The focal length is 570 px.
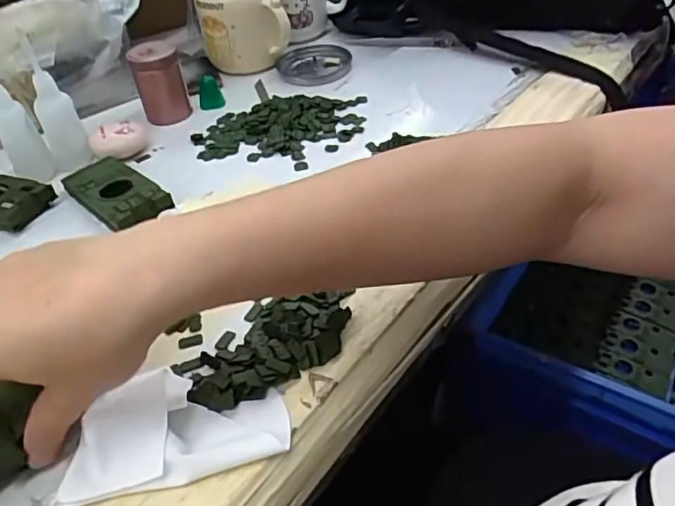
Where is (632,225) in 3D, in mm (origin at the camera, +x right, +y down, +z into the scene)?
(141, -13, 271)

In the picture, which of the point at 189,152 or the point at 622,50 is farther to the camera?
the point at 622,50

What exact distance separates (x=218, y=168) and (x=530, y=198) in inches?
11.50

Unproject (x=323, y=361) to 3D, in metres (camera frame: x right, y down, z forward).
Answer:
(-0.008, 0.060, 0.315)

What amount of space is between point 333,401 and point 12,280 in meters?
0.164

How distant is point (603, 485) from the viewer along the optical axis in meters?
0.375

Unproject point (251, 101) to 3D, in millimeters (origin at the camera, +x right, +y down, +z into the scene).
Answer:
(-84, -148, 552)

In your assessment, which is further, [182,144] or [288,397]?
[182,144]

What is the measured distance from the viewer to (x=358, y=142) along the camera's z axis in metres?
0.482

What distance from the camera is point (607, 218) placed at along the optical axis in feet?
0.909

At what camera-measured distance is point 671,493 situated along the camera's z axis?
0.794 ft

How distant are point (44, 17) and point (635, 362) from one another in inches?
35.27

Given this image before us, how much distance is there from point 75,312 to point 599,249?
0.809 ft

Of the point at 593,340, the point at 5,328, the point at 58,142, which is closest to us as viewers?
the point at 5,328

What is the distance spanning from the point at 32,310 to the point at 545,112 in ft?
1.357

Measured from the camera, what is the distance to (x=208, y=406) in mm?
299

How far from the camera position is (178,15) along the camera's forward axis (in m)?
0.674

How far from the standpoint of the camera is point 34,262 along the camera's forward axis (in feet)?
0.808

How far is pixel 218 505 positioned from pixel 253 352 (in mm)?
85

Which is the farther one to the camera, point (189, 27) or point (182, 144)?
point (189, 27)

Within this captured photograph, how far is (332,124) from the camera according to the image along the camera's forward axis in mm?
508

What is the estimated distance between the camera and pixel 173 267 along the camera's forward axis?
0.222 metres

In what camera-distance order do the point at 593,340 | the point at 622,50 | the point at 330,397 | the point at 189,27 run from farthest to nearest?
the point at 593,340 > the point at 189,27 > the point at 622,50 > the point at 330,397
